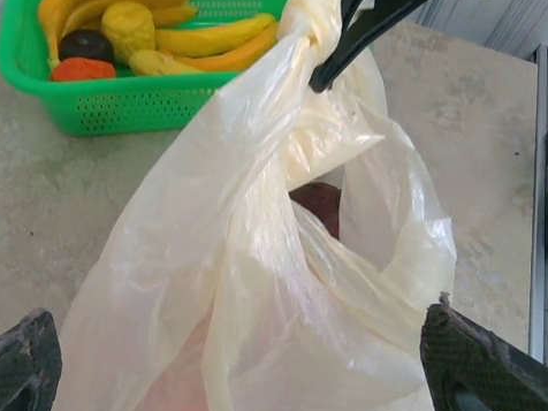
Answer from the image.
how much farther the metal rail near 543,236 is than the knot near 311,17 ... 33.7 centimeters
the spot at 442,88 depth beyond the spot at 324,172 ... 42.9 centimeters
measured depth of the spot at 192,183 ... 14.0 centimeters
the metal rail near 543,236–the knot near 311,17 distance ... 44.2 centimeters
